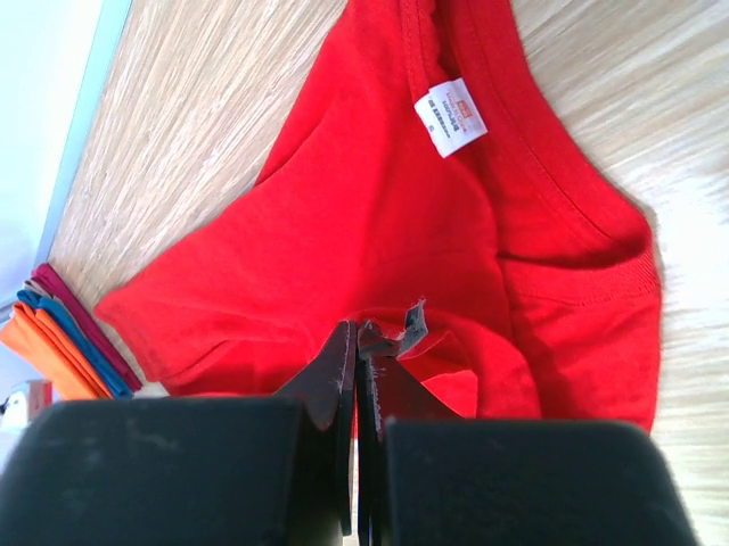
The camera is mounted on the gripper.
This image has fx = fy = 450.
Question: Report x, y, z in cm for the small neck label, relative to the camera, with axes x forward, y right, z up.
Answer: (17.7, 3.2, 6.5)

